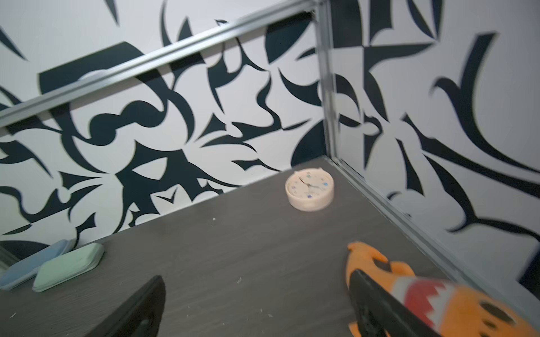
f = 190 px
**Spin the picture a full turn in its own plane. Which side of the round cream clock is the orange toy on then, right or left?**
Right

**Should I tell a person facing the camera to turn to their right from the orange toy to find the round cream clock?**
Yes

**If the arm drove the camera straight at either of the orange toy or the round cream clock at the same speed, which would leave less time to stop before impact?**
The orange toy

